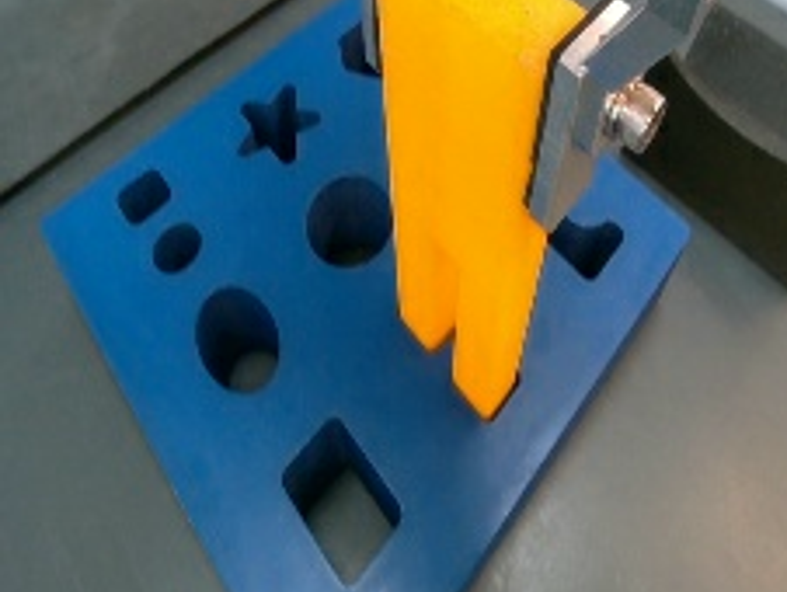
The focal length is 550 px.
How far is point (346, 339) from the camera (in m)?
0.235
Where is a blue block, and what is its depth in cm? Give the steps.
Location: (182, 294)
Edge pixels: (95, 186), (536, 472)
Size in the image = √((536 - 95)² + (472 - 186)²) = 526 px
Actual size ≈ 23.4 cm
Distance from the camera = focal length × actual size / size in the image = 550 × 23.4 / 526 = 24.5 cm
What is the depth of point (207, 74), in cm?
38.3
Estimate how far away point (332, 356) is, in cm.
23.1
